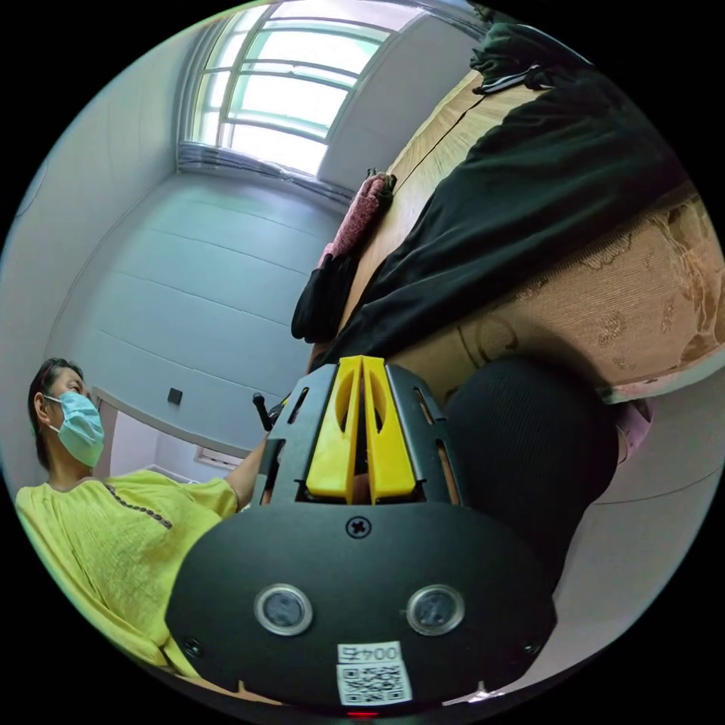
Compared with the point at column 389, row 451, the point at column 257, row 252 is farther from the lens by 61.1in.
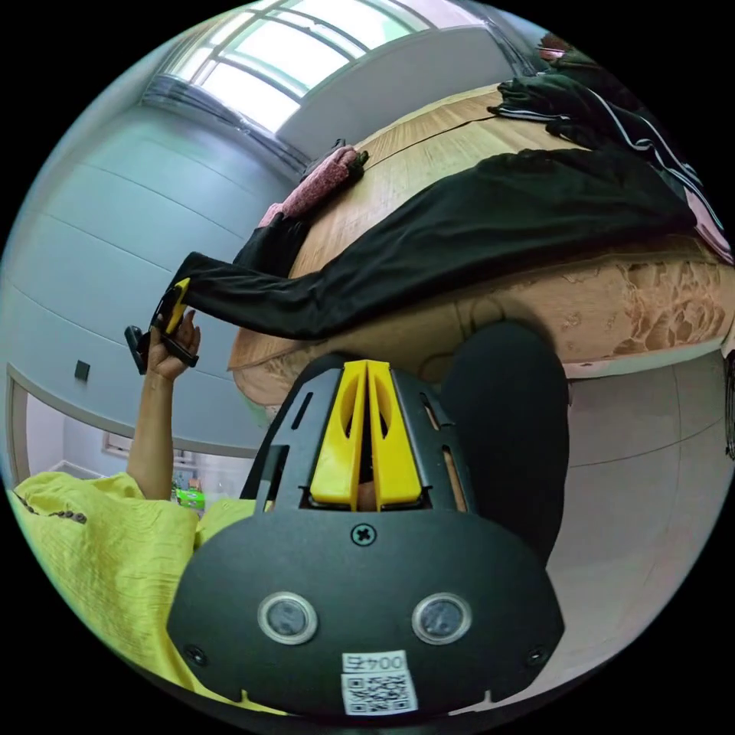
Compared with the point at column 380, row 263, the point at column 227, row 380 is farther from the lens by 36.9in.
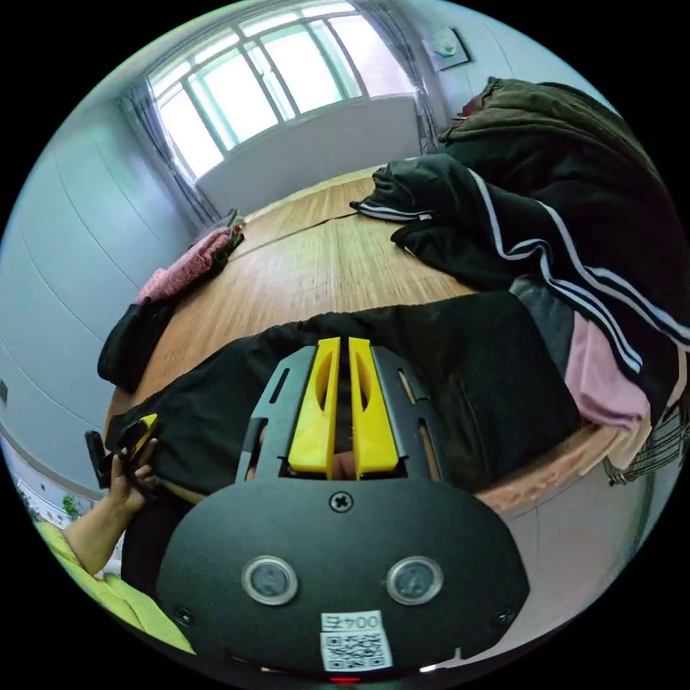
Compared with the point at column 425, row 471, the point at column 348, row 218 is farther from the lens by 19.4in.
